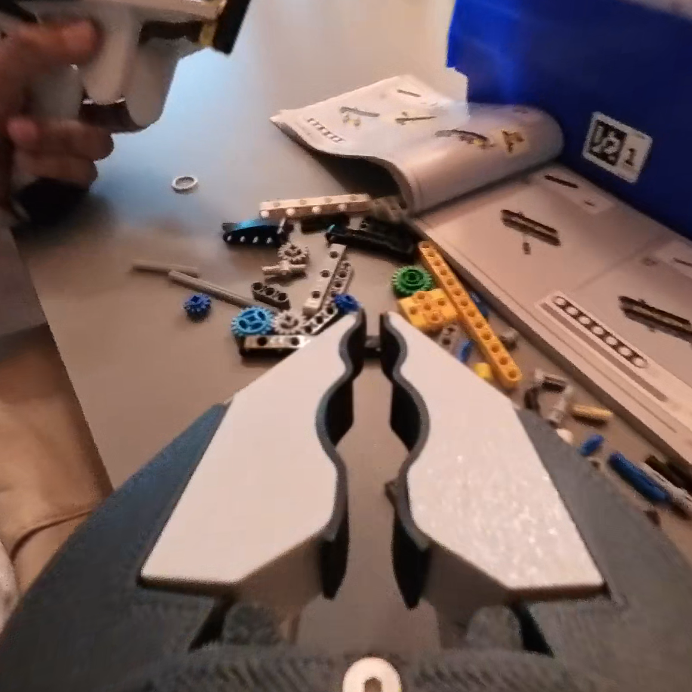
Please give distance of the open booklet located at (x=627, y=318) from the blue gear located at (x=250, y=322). Best guess: 19.1 centimetres.
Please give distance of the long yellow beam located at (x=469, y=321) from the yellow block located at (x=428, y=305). Best guess: 2.3 centimetres.
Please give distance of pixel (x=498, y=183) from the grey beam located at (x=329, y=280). Best guess: 13.7 centimetres.
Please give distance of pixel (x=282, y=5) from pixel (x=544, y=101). Best guess: 37.8 centimetres.
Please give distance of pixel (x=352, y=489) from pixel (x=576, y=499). Best guess: 13.0 centimetres.
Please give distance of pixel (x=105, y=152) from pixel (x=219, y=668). Best guess: 32.2 centimetres.
